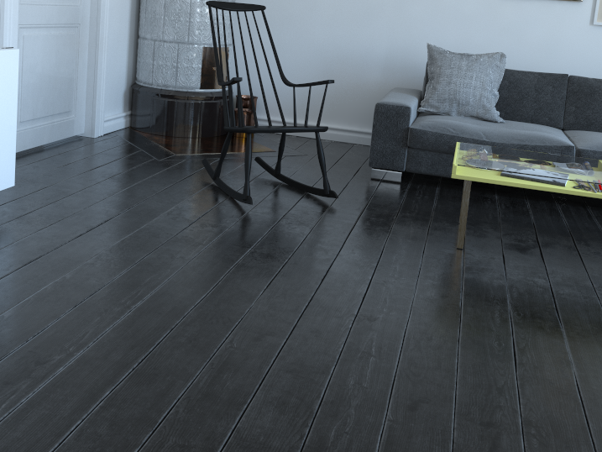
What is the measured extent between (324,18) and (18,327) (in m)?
3.86

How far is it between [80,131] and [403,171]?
2.19 m

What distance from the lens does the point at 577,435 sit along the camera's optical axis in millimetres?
2015

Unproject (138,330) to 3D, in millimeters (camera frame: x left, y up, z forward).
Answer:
(500, -315, 2338)

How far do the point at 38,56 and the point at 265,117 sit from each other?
1.99m

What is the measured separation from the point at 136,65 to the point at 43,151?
4.25 feet

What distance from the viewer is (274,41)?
18.5 feet

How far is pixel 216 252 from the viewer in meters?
3.07

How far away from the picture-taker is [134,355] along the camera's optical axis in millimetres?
2188

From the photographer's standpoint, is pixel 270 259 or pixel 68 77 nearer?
pixel 270 259

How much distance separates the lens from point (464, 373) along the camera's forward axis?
228 centimetres

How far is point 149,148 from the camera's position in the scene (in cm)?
486

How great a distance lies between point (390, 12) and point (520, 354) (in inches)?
139

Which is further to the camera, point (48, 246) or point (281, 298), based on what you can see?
point (48, 246)

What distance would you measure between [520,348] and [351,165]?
8.48ft

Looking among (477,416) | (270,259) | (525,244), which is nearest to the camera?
(477,416)

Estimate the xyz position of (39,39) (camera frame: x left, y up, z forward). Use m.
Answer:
(1.57, 1.10, 4.28)

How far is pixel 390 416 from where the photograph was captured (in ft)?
6.62

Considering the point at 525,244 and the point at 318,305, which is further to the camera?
the point at 525,244

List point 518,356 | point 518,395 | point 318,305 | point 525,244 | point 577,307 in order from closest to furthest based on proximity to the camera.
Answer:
point 518,395 < point 518,356 < point 318,305 < point 577,307 < point 525,244

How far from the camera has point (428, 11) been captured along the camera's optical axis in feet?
17.4

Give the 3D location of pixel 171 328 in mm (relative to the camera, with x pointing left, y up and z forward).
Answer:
(403, -315, 2374)

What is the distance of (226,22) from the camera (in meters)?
5.25
